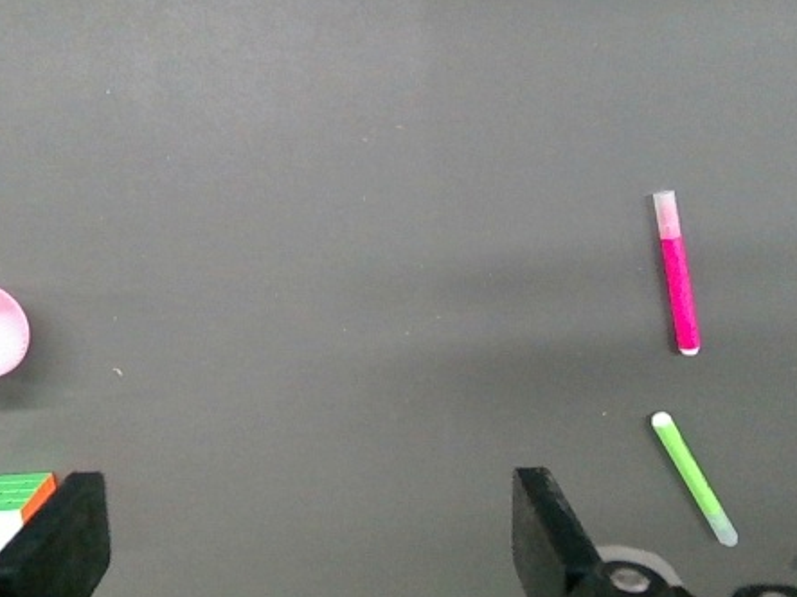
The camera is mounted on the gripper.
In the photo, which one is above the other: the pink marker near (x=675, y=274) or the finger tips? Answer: the pink marker near (x=675, y=274)
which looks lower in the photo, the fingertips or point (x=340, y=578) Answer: point (x=340, y=578)
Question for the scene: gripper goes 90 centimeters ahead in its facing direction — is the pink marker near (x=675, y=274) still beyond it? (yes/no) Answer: no
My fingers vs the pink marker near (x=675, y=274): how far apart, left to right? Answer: right by 10.0 inches
